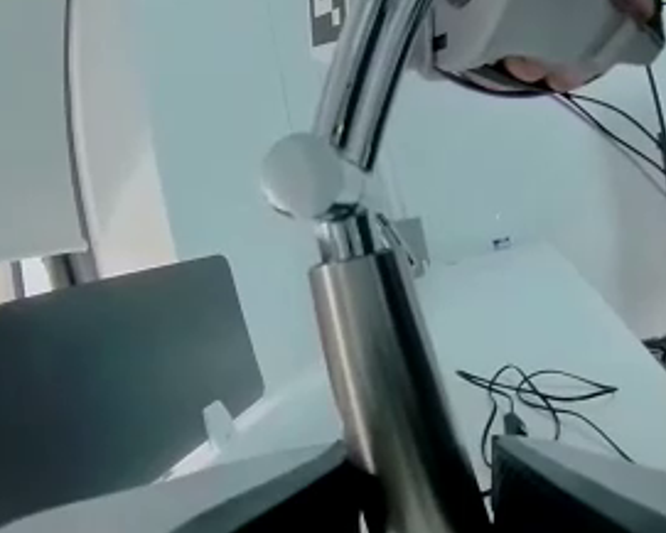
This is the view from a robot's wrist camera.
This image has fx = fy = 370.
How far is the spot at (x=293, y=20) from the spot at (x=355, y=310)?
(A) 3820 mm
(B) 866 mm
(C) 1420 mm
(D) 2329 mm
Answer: (C)
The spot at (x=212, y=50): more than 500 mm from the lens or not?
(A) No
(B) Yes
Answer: (B)
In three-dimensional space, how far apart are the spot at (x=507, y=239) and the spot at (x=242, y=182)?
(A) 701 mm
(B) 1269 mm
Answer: (B)
